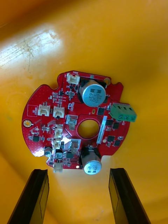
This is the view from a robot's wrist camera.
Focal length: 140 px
what's the gap in depth from pixel x=24, y=48 to pixel x=5, y=162
Tell me briefly. 3.9 centimetres farther.
Could you tell me how far apart the circuit board at x=75, y=122 and pixel x=127, y=58 really are? Tell me briefly. Roughly 6.4 centimetres.
Pixel x=58, y=209 vs the circuit board at x=75, y=122, which is nearer the lens? Answer in a sentence. The circuit board at x=75, y=122 is nearer the lens.
At what distance from the camera does pixel x=148, y=209 appear? Answer in a sentence. It's about 16.8 centimetres away.
